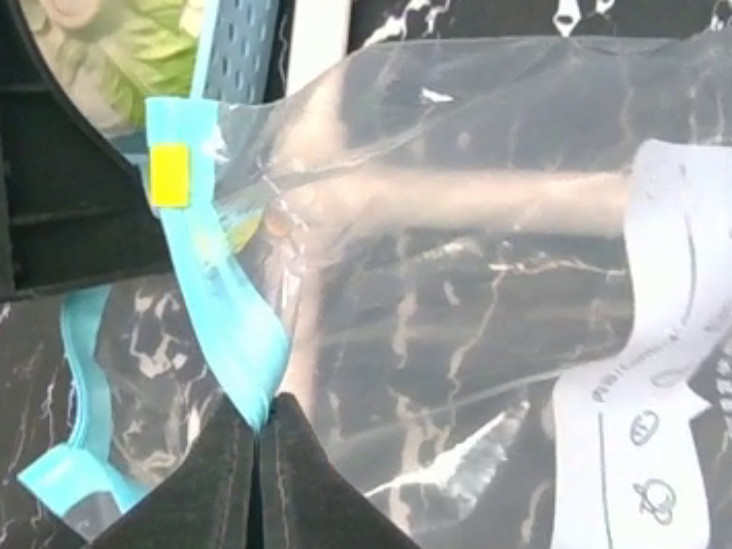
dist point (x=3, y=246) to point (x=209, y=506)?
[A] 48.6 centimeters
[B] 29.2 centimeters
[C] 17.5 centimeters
C
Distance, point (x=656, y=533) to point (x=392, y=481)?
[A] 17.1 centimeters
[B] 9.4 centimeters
B
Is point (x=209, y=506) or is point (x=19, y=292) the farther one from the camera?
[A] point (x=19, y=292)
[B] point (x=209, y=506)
A
